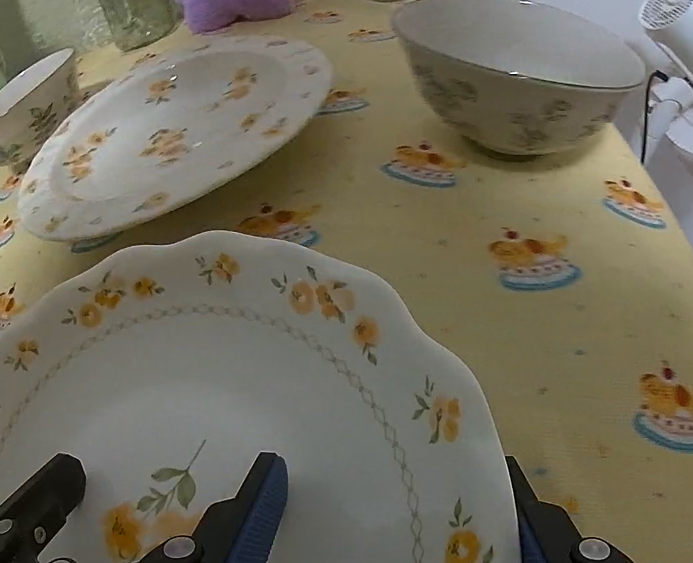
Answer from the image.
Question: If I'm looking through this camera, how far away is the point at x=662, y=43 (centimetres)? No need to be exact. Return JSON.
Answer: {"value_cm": 34}

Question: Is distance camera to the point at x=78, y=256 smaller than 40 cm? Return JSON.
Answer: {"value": true}

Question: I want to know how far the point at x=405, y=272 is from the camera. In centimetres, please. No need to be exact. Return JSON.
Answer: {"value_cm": 17}

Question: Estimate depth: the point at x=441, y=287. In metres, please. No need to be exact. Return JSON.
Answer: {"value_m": 0.17}

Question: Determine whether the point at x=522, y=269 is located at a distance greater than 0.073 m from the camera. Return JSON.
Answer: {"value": true}

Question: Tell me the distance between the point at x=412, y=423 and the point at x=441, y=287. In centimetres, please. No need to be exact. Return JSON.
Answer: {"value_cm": 7}

